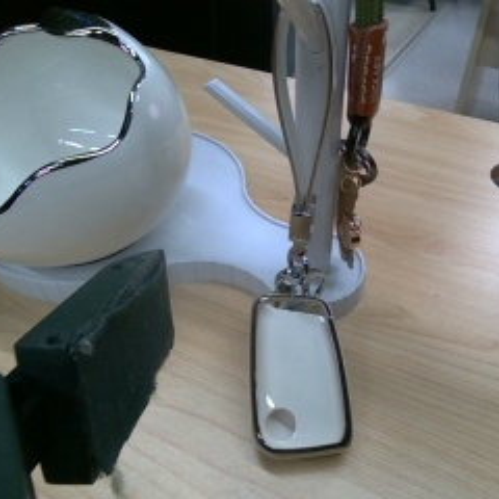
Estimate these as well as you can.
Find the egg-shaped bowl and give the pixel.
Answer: 42,136
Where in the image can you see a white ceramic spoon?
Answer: No white ceramic spoon in view
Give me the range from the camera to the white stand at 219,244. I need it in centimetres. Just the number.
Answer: 25.8
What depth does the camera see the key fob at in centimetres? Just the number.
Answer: 18.8
